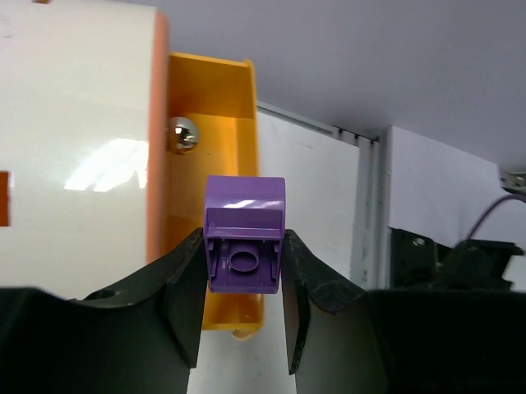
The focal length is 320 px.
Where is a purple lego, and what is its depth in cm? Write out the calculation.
Pixel: (243, 229)
Edge pixels: (242, 292), (245, 176)
Span in pixels = sqrt((245 - 242)^2 + (292 - 176)^2) = 116 px
Actual span: about 5.0 cm
Depth = focal length * actual span / span in pixels = 320 * 5.0 / 116 = 13.8 cm
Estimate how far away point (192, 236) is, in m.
0.131
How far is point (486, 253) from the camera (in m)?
0.321
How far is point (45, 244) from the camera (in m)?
0.138
